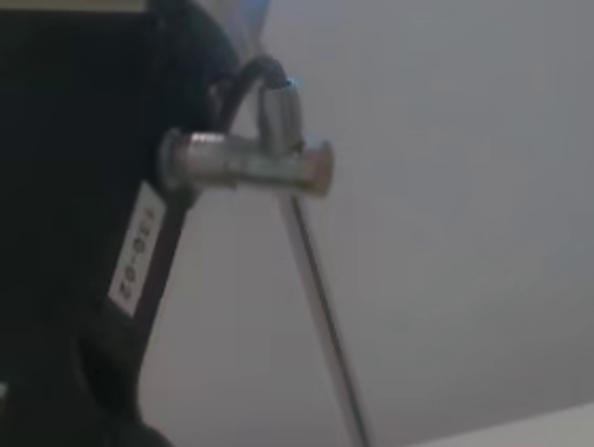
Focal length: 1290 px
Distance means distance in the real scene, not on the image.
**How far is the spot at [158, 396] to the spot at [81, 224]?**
644 millimetres

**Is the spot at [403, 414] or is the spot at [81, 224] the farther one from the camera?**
the spot at [403, 414]

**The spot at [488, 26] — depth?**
776 millimetres

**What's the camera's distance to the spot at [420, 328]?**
818 millimetres

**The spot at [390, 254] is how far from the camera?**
812 millimetres

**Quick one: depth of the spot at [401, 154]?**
799 millimetres

